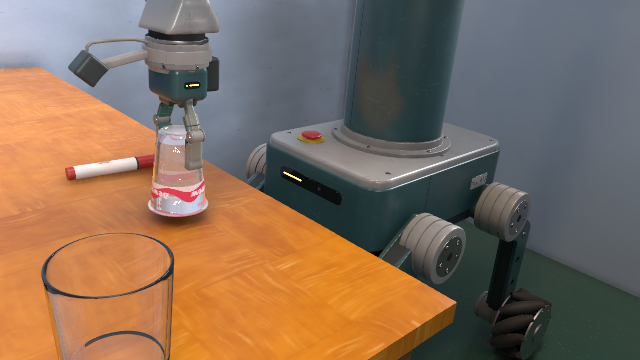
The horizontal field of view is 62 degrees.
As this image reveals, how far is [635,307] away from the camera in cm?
133.7

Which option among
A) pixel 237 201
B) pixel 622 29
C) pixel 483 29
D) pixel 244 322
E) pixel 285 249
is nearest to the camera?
pixel 244 322

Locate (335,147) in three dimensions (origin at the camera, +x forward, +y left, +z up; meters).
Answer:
(0.856, -0.025, 0.052)

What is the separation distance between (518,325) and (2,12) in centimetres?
126.4

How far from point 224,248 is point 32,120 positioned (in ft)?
1.716

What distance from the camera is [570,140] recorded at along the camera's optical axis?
142.7 cm

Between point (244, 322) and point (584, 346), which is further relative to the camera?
point (584, 346)

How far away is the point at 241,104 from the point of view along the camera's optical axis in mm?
1682

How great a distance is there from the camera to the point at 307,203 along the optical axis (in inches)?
32.90

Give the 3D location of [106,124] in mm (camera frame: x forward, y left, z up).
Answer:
(891, 357, 93)

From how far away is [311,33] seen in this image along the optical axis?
1784 mm

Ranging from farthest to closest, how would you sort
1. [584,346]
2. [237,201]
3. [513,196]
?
[584,346], [513,196], [237,201]

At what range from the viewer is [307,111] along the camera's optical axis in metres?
1.894

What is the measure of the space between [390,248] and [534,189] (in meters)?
0.920

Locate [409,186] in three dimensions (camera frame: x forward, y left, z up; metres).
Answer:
(0.780, -0.131, -0.010)

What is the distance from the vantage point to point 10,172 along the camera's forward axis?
26.77 inches

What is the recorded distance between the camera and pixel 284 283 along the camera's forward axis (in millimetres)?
503

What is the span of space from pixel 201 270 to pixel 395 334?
0.193 meters

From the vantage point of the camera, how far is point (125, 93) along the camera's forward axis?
140.6 cm

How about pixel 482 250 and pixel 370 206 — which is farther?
pixel 482 250

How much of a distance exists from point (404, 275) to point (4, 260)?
382mm

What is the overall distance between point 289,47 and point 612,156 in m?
0.999

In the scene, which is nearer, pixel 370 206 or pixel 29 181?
pixel 29 181
